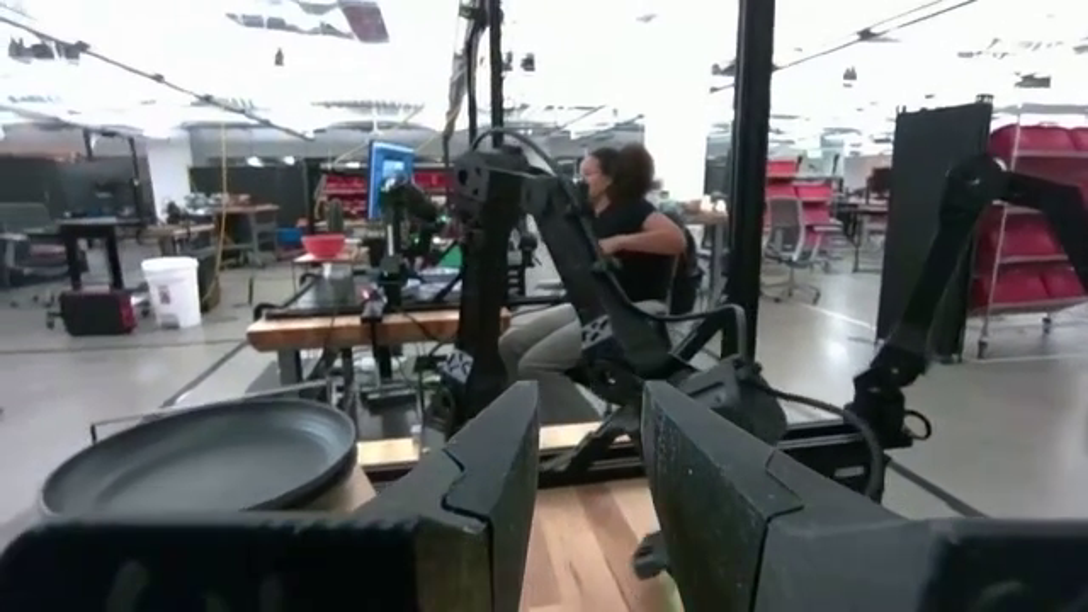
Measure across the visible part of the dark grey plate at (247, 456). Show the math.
Real size ≈ 20.1 cm
Edge pixels: (69, 459), (355, 453)
Size in pixels = √((355 - 69)² + (459 - 453)²) = 286 px
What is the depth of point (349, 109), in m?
5.010
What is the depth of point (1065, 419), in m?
2.819
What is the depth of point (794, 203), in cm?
532.4
